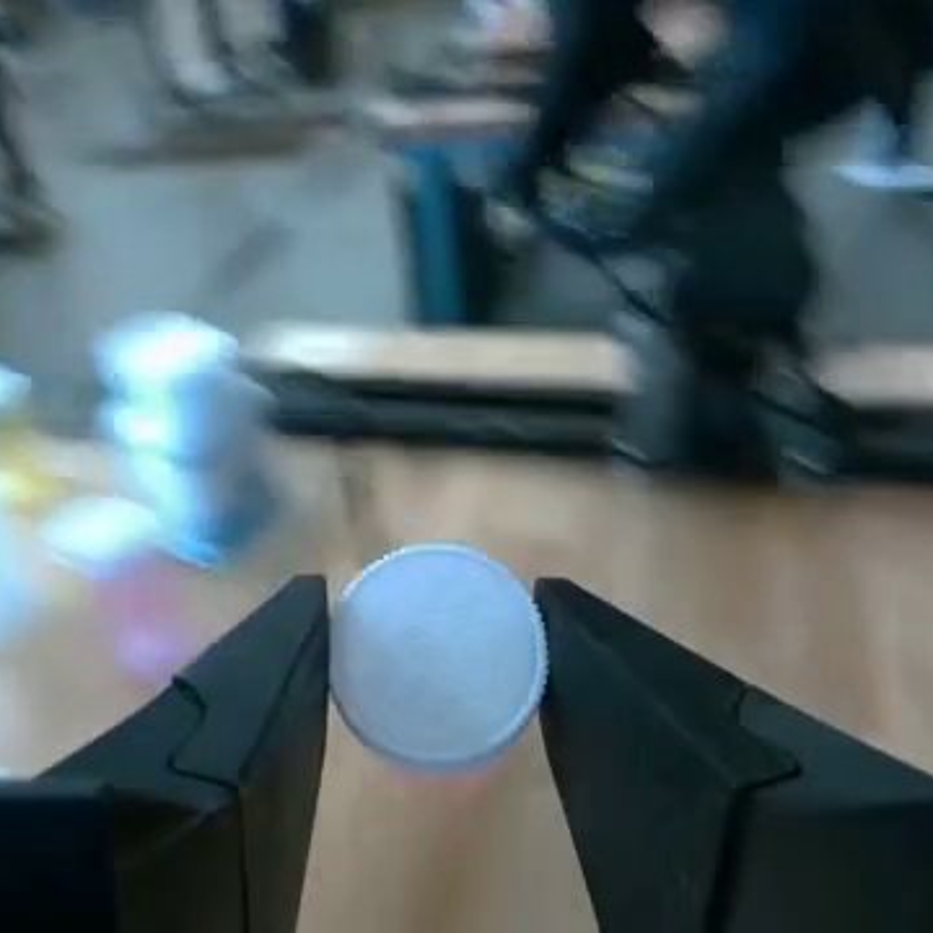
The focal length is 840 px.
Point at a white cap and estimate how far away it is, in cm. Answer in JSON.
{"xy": [436, 656], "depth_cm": 9.9}
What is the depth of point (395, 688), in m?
0.10
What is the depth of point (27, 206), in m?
3.92
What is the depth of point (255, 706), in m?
0.07
